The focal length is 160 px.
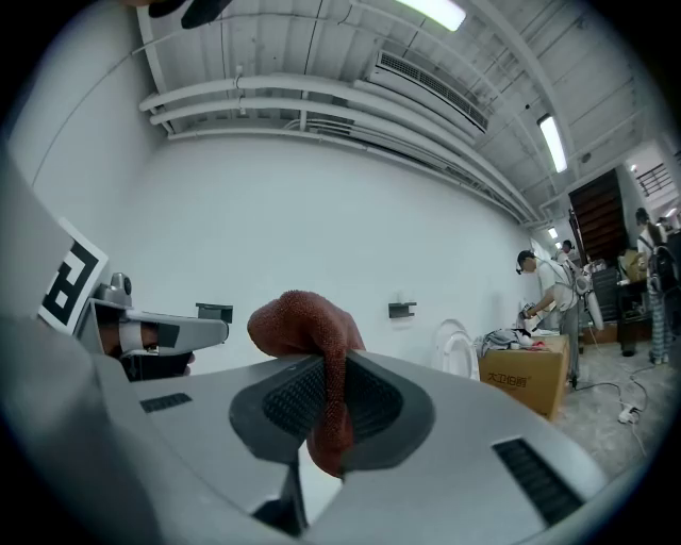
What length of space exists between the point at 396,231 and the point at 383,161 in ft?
2.94

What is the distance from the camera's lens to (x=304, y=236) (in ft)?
3.45

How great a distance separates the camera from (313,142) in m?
1.34

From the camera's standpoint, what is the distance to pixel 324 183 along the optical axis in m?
1.21

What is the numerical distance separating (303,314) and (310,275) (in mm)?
908

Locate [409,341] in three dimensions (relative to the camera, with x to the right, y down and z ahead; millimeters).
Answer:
(488, 486, 1037)

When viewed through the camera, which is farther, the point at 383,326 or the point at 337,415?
the point at 383,326

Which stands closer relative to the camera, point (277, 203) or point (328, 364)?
point (328, 364)

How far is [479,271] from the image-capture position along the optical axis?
1.47 meters

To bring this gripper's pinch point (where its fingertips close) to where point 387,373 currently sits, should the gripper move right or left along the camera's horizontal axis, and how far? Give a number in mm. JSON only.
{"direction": "right", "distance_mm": 31}

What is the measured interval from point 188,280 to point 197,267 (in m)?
0.10

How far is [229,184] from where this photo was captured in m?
1.01

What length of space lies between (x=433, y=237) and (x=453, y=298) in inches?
23.06

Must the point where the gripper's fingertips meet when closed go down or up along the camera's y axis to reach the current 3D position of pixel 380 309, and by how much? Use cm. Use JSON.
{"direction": "down", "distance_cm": 19.5}

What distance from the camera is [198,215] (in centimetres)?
89.3

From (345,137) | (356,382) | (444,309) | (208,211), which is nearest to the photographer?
(356,382)

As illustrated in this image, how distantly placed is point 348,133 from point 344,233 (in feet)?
3.77

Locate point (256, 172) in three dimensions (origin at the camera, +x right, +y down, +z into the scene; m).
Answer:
(-0.660, -0.792, 1.091)

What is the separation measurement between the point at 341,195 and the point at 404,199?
645mm

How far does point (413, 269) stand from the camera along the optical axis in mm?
1209

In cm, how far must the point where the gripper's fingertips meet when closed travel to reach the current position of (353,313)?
91.7

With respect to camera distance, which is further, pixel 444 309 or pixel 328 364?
pixel 444 309

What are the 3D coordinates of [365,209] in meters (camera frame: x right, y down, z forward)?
(0.208, -0.509, 1.248)

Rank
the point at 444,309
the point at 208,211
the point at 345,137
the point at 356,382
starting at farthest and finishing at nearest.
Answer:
1. the point at 345,137
2. the point at 444,309
3. the point at 208,211
4. the point at 356,382

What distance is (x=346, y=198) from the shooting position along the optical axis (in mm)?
1228

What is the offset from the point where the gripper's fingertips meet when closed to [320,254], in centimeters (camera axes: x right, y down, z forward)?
(-11.6, -16.5, 93.8)

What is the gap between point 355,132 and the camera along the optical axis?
4.295ft
